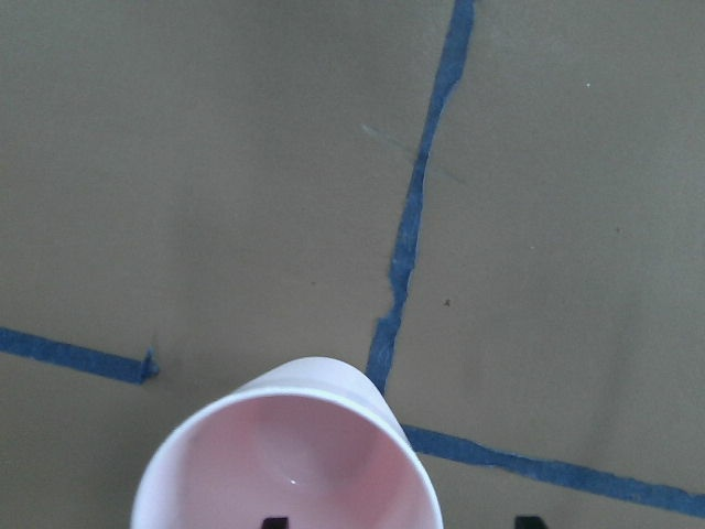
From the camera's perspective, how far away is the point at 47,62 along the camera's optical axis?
0.21m

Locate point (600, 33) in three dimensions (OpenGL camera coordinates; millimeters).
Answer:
(100, 93, -206)

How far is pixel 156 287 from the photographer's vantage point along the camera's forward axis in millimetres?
210

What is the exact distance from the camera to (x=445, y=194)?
208 mm

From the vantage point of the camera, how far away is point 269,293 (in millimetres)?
209

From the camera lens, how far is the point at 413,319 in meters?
0.21

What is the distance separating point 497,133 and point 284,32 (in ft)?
0.32

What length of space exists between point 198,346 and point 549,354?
0.14 m

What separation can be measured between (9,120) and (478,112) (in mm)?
193

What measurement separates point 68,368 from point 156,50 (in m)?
0.14

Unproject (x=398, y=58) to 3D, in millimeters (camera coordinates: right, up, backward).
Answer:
(18, 83, -207)

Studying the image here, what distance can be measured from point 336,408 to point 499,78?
0.490 feet

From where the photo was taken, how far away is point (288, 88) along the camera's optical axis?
0.683 feet

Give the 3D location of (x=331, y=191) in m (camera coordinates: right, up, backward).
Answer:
(-0.009, 0.029, -0.208)

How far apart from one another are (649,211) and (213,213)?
0.18 meters

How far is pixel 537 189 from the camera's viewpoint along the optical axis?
0.680 ft

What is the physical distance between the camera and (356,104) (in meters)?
0.21

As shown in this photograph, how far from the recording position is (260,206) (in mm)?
209
